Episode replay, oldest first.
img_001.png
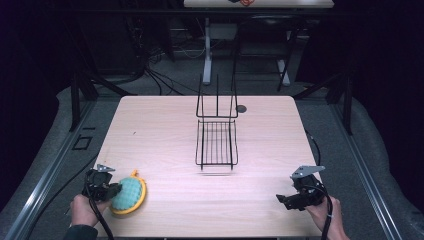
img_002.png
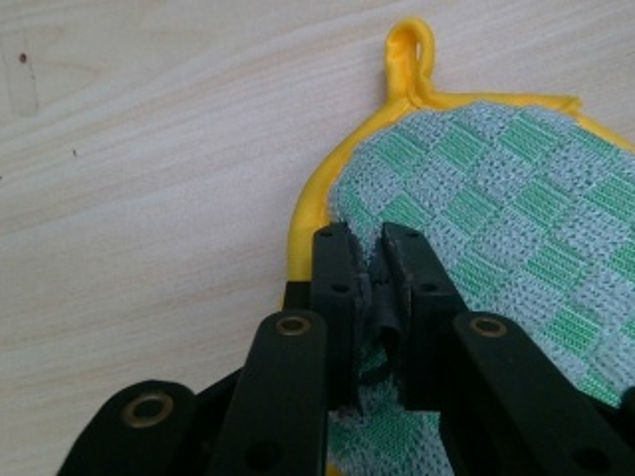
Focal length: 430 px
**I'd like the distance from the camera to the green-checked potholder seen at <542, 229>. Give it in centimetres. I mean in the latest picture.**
The camera is separated from the green-checked potholder seen at <542, 229> by 10.3cm.

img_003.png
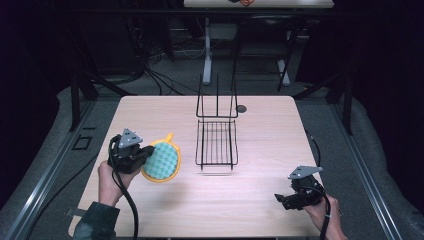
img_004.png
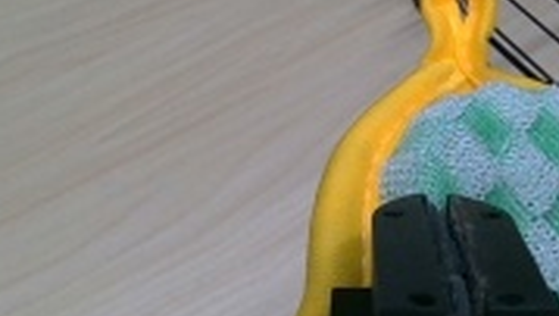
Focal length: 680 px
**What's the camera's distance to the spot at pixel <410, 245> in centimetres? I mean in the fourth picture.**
The camera is separated from the spot at pixel <410, 245> by 9.3cm.

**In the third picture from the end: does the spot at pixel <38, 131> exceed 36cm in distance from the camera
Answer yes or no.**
No

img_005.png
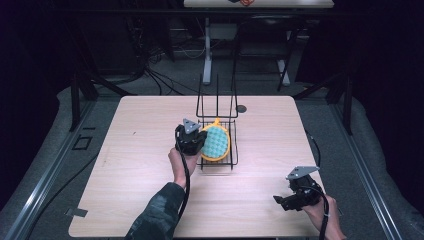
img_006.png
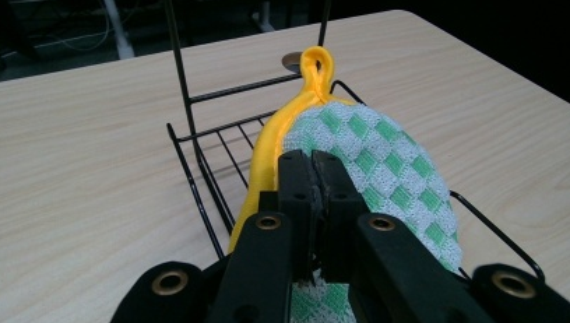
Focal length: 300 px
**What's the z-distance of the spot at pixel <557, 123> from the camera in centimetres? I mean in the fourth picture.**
From the lens, the spot at pixel <557, 123> is about 14.6cm away.

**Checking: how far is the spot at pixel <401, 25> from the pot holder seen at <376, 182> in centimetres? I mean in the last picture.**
The direct distance between the spot at pixel <401, 25> and the pot holder seen at <376, 182> works out to 40.3cm.

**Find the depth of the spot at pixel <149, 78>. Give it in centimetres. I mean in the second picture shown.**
The image puts the spot at pixel <149, 78> at a depth of 15.4cm.

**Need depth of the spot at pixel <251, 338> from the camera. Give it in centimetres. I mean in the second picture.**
The camera is separated from the spot at pixel <251, 338> by 13.4cm.

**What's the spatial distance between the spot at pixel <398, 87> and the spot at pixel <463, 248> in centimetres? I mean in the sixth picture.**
The vector from the spot at pixel <398, 87> to the spot at pixel <463, 248> has a length of 19.7cm.

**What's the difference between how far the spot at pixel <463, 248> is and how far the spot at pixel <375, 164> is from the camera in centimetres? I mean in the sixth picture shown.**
The depth of the spot at pixel <463, 248> exceeds that of the spot at pixel <375, 164> by 7.3cm.

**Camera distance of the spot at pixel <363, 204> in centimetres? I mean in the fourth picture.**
In camera coordinates, the spot at pixel <363, 204> has a depth of 13.1cm.

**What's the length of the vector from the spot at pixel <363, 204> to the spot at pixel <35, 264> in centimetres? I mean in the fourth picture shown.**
The vector from the spot at pixel <363, 204> to the spot at pixel <35, 264> has a length of 24.1cm.

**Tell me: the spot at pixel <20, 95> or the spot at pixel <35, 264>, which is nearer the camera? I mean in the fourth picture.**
Of the spot at pixel <20, 95> and the spot at pixel <35, 264>, the camera is closer to the spot at pixel <35, 264>.

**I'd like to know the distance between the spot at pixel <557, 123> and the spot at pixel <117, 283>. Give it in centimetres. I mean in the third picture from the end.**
The distance of the spot at pixel <557, 123> from the spot at pixel <117, 283> is about 22.5cm.

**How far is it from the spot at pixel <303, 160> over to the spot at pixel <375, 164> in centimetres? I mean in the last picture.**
The spot at pixel <303, 160> and the spot at pixel <375, 164> are 5.4cm apart.

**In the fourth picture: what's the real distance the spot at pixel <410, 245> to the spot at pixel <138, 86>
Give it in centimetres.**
Between the spot at pixel <410, 245> and the spot at pixel <138, 86>, the distance is 31.4cm.

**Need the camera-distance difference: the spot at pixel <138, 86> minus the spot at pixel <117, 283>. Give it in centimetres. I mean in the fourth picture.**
The depth of the spot at pixel <138, 86> minus the depth of the spot at pixel <117, 283> comes out to 7.4cm.

